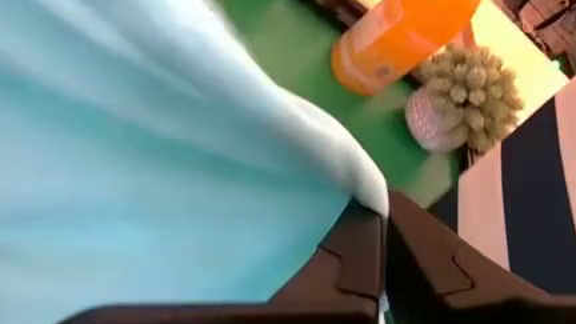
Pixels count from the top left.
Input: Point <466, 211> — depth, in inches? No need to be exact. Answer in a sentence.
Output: Looking through the camera, point <466, 211> is about 16 inches away.
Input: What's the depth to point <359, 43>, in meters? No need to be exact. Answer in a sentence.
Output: Point <359, 43> is at a depth of 0.49 meters.
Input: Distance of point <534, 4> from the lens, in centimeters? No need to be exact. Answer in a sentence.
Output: The camera is separated from point <534, 4> by 376 centimeters.
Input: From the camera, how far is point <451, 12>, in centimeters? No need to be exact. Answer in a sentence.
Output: The estimated depth of point <451, 12> from the camera is 43 centimeters.
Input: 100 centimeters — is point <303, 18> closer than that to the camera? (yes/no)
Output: Yes.
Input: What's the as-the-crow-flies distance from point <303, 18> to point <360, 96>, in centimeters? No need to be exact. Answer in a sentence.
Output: Point <303, 18> and point <360, 96> are 12 centimeters apart.
